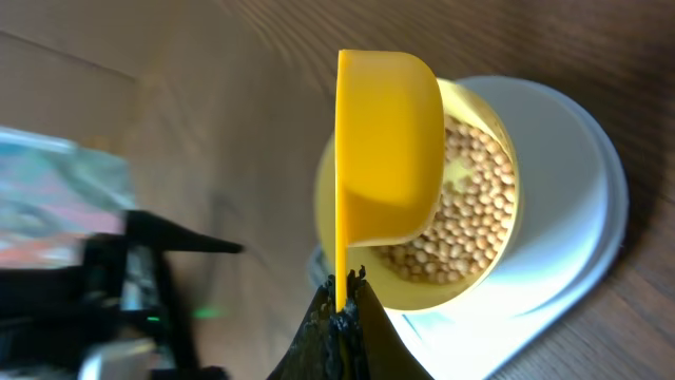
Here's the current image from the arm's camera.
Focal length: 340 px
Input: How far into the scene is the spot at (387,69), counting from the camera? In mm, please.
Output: Around 96 mm
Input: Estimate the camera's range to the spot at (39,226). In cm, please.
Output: Around 89.9 cm
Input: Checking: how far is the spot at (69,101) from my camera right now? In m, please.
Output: Around 0.762 m
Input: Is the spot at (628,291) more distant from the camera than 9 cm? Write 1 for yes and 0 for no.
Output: 1
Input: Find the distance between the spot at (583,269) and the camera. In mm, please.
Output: Around 158 mm
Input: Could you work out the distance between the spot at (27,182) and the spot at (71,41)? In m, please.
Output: Around 0.373 m
